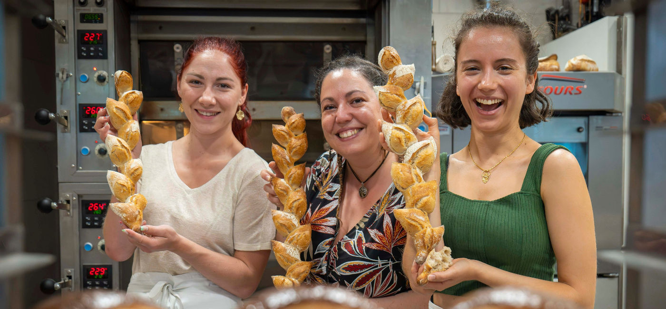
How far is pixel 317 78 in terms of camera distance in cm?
185

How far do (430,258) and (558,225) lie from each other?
38 cm

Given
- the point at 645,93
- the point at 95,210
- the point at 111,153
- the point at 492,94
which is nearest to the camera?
the point at 645,93

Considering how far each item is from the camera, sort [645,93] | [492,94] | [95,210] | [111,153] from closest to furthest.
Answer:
[645,93] → [492,94] → [111,153] → [95,210]

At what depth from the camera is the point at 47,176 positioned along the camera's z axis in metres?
2.65

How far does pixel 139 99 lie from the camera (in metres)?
1.58

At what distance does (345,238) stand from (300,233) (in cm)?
17

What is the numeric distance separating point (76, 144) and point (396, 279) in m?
1.90

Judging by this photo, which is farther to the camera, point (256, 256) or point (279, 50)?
point (279, 50)

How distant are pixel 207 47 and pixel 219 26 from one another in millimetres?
1001

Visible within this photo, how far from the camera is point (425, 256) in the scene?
110 centimetres

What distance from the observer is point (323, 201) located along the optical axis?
5.49 feet

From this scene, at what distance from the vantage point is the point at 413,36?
2.49 meters

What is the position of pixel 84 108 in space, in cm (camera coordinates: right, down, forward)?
(-134, -25, 240)

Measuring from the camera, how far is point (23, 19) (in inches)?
9.8

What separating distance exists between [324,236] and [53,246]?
1.95 meters

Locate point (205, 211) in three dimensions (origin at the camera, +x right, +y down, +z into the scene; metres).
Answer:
(-0.47, 0.21, 1.65)

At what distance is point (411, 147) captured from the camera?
121 centimetres

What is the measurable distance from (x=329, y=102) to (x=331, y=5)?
1.19 meters

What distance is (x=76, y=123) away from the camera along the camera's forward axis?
241 centimetres

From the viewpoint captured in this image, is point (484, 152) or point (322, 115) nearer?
point (484, 152)

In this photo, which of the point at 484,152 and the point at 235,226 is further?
the point at 235,226

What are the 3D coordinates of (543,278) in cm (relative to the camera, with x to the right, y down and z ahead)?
(59, 35, 125)
